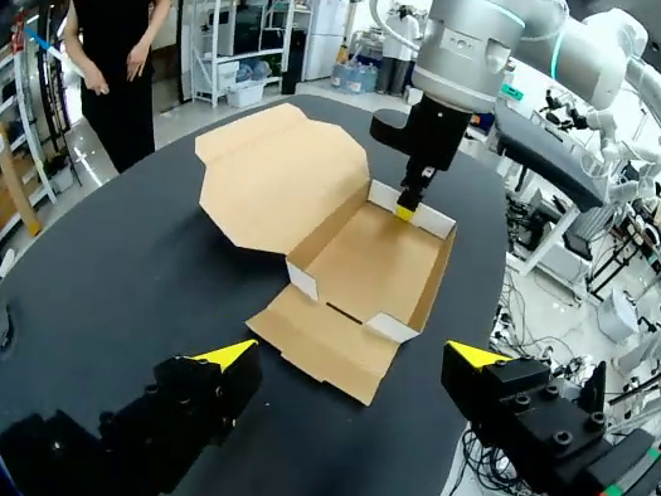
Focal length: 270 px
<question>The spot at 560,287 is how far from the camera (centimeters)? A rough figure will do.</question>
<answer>Approx. 139 cm.</answer>
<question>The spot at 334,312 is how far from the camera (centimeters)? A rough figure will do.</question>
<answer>Approx. 27 cm.</answer>
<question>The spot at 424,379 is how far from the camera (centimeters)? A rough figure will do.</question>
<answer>Approx. 23 cm.</answer>
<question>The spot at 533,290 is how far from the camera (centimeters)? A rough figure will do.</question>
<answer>Approx. 135 cm.</answer>
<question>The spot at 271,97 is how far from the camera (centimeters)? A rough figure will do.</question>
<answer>Approx. 284 cm.</answer>
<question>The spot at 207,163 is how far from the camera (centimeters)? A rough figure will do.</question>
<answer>Approx. 26 cm.</answer>
